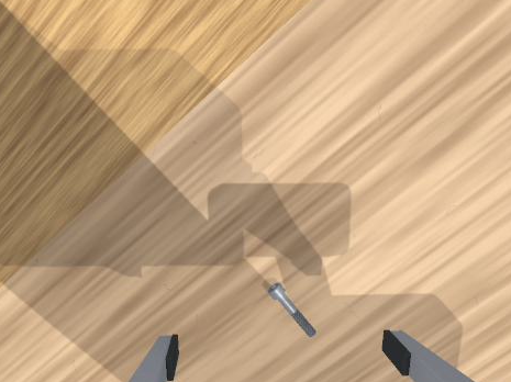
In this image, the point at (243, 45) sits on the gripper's left.
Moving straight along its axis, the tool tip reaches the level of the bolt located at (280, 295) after 2.9 centimeters.
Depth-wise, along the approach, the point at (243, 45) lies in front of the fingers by 3.7 centimeters.
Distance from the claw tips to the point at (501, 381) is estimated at 11.7 centimeters.
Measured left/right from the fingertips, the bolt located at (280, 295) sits 0.5 centimeters to the right.
